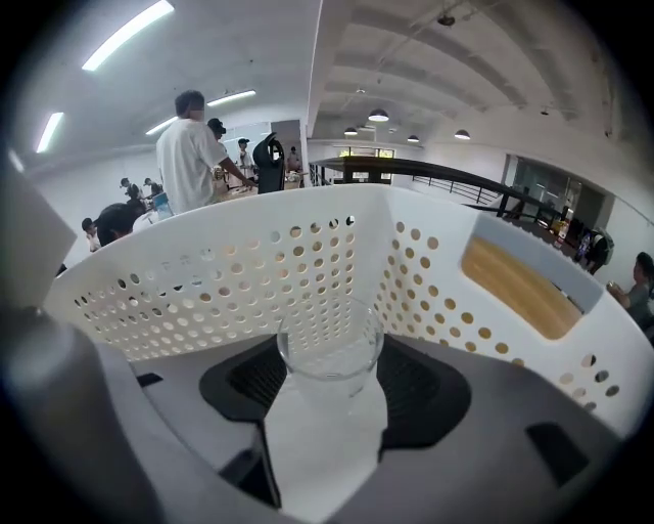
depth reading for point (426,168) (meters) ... 0.7
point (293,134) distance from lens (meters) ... 4.0
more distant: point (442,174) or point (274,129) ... point (274,129)
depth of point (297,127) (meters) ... 3.8
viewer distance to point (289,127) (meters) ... 3.8
